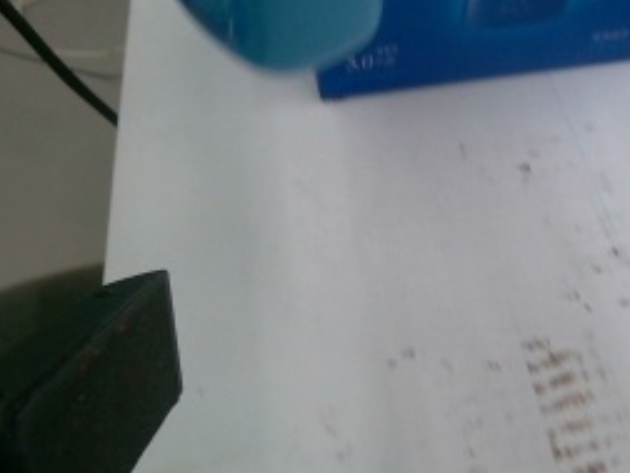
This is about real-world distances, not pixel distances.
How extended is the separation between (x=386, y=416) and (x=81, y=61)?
1436 mm

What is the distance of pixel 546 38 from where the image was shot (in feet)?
1.124

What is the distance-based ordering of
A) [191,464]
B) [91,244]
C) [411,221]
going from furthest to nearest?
[91,244] > [411,221] > [191,464]

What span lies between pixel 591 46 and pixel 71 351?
1.256 feet

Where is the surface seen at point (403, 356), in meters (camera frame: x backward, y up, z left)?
(-0.279, -0.063, -0.047)

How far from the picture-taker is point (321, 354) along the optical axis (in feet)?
0.937

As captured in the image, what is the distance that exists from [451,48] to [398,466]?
0.252m

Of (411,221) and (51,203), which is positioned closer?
(411,221)

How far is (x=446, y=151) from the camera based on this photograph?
34.4 cm

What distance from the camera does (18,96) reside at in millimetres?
1462

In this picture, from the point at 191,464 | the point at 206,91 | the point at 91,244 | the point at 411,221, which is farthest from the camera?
the point at 91,244

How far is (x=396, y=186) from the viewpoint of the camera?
1.097 ft

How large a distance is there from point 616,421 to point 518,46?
0.238m

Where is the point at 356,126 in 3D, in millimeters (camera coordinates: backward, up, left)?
(-362, 72, -28)

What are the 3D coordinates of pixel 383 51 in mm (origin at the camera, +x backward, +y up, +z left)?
(-341, 116, -44)

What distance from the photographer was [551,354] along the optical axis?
271 mm

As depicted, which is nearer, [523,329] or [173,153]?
[523,329]

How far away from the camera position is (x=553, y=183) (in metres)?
0.323

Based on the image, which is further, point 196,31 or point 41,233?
point 41,233

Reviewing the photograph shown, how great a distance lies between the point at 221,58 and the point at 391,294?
22.1cm

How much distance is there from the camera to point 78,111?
142.6 cm

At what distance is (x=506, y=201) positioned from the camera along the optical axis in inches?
12.62

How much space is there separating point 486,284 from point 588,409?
83 millimetres
